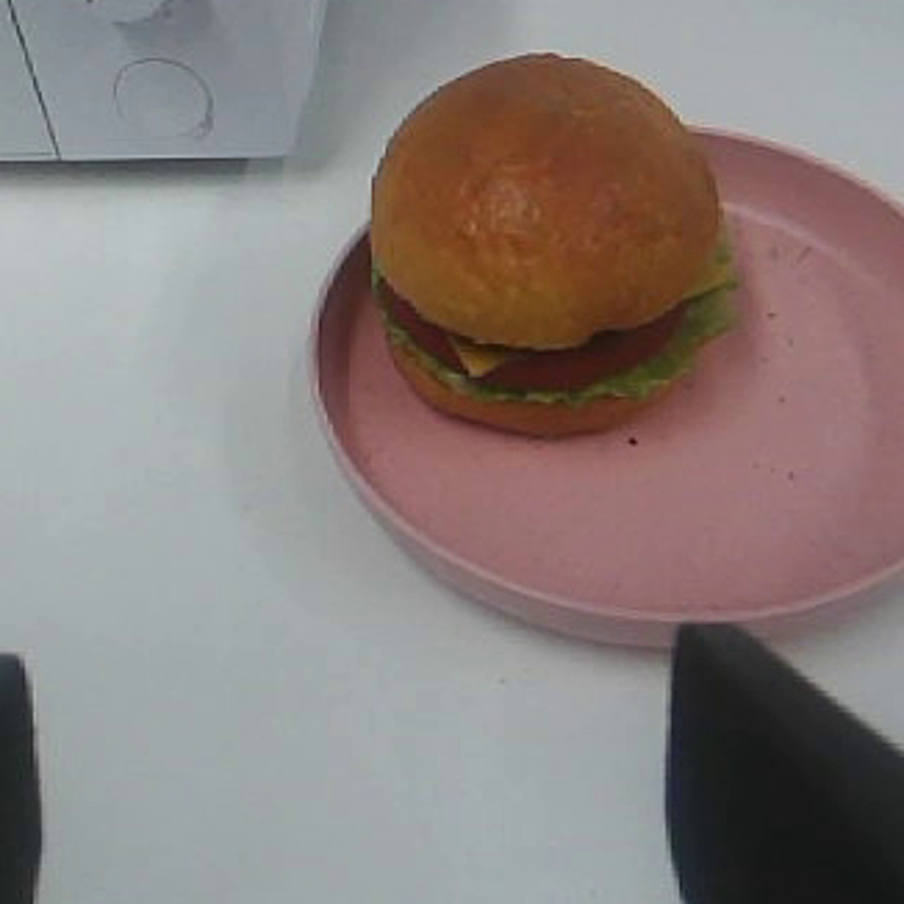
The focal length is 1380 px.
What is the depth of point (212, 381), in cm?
47.4
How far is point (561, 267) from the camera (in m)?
0.382
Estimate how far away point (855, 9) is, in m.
0.577
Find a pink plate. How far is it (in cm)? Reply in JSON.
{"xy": [830, 439], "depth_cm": 43.5}
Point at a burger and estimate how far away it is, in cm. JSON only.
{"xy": [553, 273], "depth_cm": 38.2}
